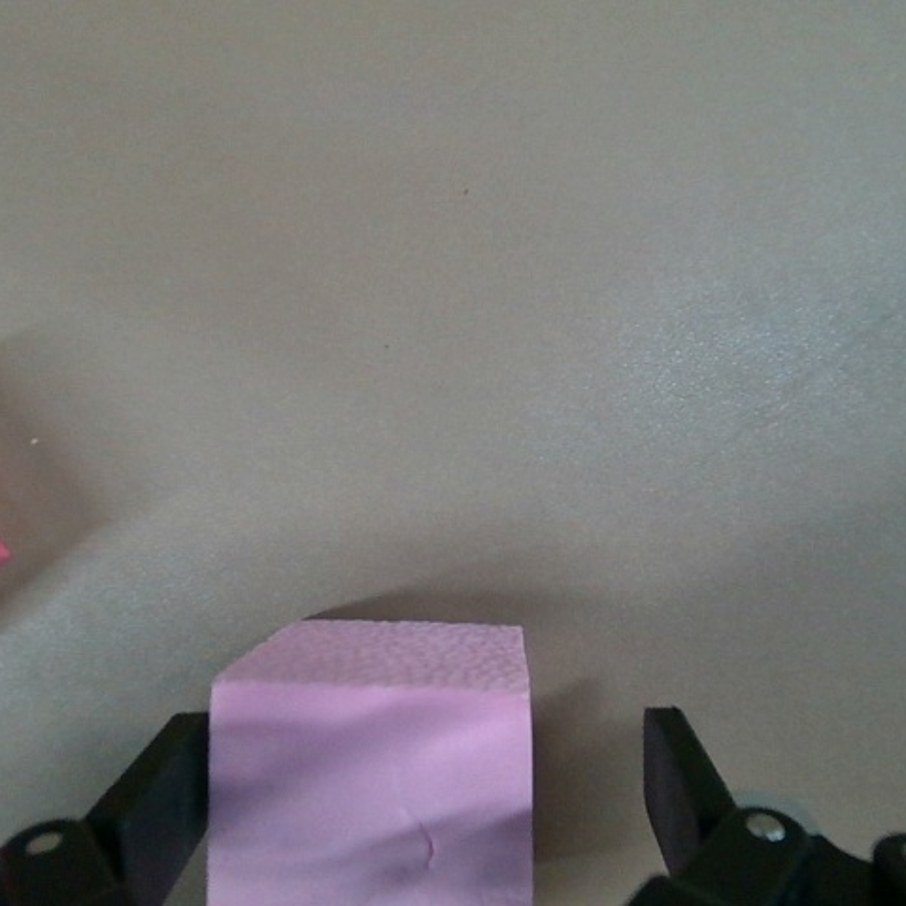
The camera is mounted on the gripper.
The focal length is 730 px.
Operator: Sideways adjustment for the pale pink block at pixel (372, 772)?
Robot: 9 millimetres left
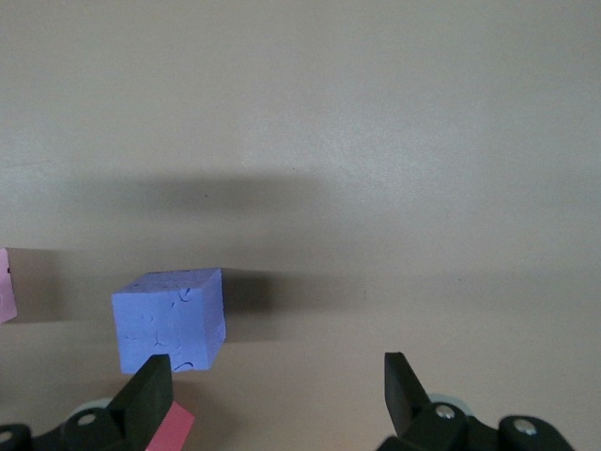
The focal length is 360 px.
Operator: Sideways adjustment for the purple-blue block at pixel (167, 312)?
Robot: 81 millimetres left
